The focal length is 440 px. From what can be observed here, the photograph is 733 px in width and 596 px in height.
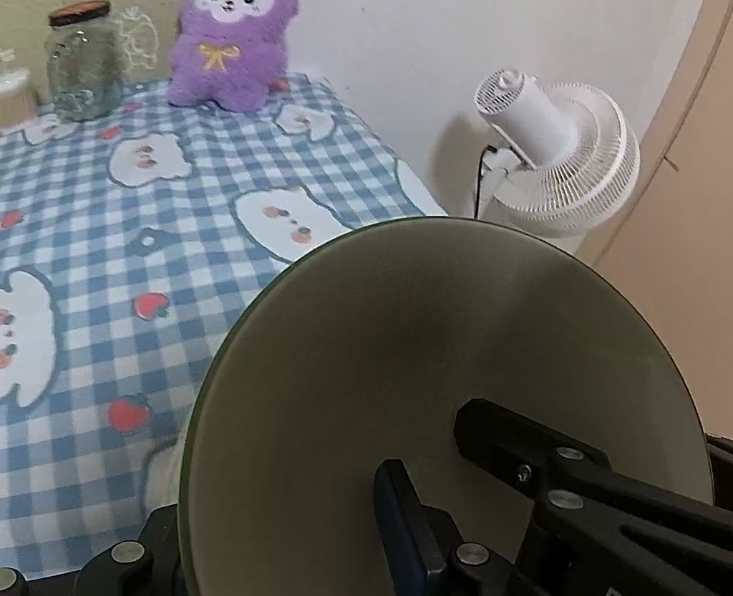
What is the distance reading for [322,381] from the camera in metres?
0.104

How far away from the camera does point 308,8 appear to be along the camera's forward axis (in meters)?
0.511

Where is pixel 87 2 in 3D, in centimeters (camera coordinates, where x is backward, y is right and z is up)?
(-34.0, -29.0, 35.2)

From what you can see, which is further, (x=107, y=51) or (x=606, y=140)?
(x=606, y=140)

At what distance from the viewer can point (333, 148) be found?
431 millimetres

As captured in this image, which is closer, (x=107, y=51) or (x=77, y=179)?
(x=77, y=179)

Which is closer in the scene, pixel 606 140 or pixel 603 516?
pixel 603 516

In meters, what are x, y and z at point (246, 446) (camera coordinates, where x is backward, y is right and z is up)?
(-0.080, -0.023, -0.029)

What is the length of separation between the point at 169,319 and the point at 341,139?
0.908ft

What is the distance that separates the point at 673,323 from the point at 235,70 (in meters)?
1.107

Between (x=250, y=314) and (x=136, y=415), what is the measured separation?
170 millimetres

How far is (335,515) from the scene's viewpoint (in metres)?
0.100

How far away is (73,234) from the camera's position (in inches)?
11.16

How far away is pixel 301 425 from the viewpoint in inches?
3.88

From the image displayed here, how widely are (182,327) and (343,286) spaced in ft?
0.603

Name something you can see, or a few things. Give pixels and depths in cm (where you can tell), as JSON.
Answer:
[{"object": "purple plush", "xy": [235, 34], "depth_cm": 40.3}, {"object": "grey-green bowl", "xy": [439, 354], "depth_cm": 12.6}, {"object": "glass jar", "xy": [80, 61]}, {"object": "checked tablecloth", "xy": [45, 284], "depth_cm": 24.7}, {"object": "small toothpick holder", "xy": [10, 97], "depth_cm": 33.9}]

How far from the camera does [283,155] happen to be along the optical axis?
16.12 inches

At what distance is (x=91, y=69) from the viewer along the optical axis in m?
0.366
